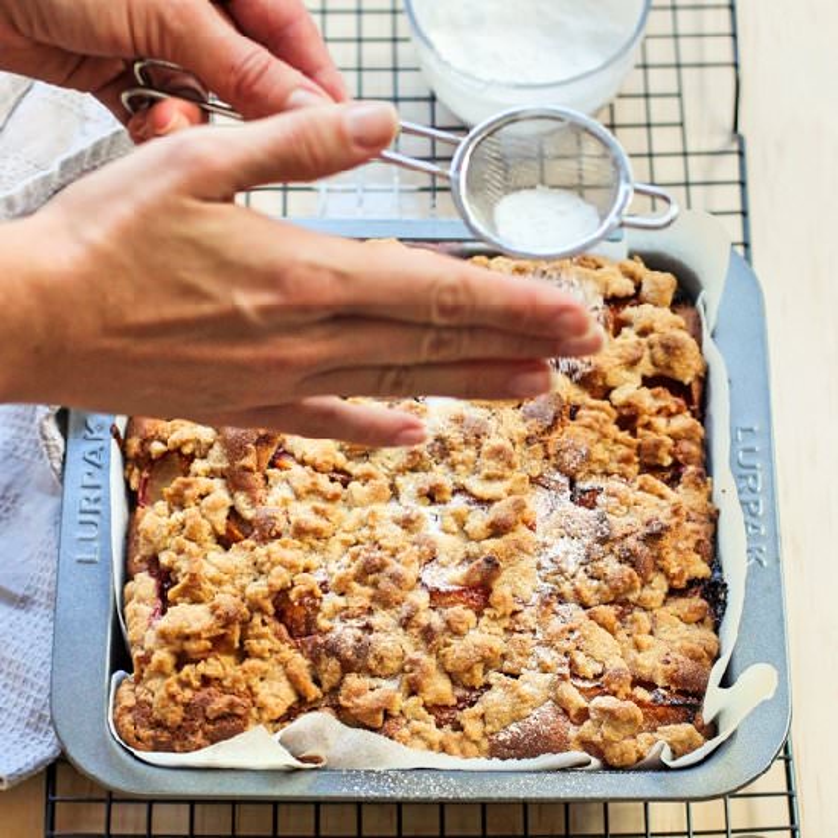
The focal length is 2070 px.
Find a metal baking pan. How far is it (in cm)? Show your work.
Pixel: (107, 648)
Edges: (52, 672), (777, 556)
Size in pixels = √((777 - 52)² + (672 - 556)²) = 734 px
Real size ≈ 25.3 cm
Distance from the camera = focal length · real size / size in pixels = 2070 · 25.3 / 734 = 71.4 cm
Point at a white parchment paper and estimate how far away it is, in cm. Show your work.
Pixel: (732, 555)
Edges: (165, 765), (727, 441)
Size in pixels = √((727 - 165)² + (765 - 441)²) = 649 px
Real size ≈ 21.9 cm
Distance from the camera = focal length · real size / size in pixels = 2070 · 21.9 / 649 = 69.9 cm
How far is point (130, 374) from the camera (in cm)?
59.3
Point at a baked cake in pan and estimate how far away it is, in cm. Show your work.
Pixel: (444, 562)
Edges: (128, 636), (709, 498)
Size in pixels = √((709 - 128)² + (636 - 498)²) = 597 px
Real size ≈ 20.8 cm
Distance from the camera = focal length · real size / size in pixels = 2070 · 20.8 / 597 = 72.1 cm
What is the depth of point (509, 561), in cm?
72.4
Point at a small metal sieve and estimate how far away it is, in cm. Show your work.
Pixel: (492, 165)
Edges: (136, 78), (675, 206)
Size in pixels = √((675 - 136)² + (206 - 78)²) = 554 px
Real size ≈ 18.9 cm
Distance from the camera = focal length · real size / size in pixels = 2070 · 18.9 / 554 = 70.6 cm
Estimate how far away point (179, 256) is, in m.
0.570
